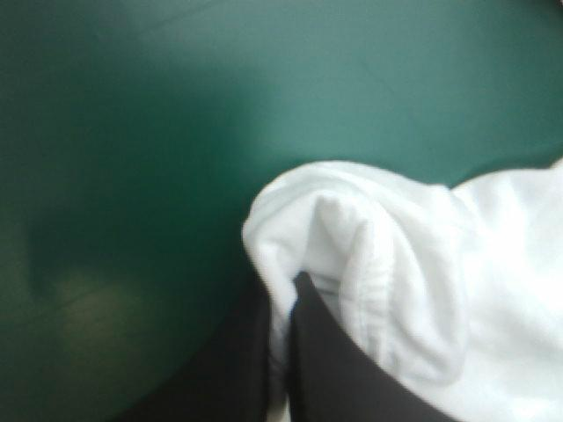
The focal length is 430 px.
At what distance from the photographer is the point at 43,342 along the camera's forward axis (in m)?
0.115

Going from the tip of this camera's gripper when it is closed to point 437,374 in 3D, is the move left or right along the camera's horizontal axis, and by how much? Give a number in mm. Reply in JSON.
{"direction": "right", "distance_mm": 43}

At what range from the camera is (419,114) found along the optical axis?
0.114 m

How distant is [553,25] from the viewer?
0.371 ft

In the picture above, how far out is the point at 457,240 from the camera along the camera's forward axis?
0.390 feet

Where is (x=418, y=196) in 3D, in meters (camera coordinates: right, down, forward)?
(0.038, 0.002, 0.117)

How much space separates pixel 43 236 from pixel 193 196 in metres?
0.038

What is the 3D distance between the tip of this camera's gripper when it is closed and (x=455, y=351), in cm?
4.9

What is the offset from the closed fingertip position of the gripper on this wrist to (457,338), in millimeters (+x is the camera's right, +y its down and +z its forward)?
(48, 10, 0)

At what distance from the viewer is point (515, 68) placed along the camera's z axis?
4.51 inches

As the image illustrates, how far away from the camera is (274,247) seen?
0.108 meters

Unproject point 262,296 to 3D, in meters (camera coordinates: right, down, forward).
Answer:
(-0.004, 0.025, 0.100)

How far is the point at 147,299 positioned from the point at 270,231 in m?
0.038

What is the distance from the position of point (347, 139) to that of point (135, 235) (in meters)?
0.059

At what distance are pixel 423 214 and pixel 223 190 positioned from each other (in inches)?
2.10

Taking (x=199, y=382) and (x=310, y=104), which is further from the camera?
(x=310, y=104)

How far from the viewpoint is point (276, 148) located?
0.111 meters

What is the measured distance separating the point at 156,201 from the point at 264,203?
2.7 centimetres

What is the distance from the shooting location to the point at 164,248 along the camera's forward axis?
113 mm

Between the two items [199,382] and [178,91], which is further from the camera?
[178,91]

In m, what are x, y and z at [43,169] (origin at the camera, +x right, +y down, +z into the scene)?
(-0.056, -0.005, 0.105)

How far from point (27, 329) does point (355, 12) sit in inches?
4.53

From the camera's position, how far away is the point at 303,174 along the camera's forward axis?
11.2cm

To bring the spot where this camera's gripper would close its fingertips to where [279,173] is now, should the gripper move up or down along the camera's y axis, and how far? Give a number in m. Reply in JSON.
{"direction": "up", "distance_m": 0.036}
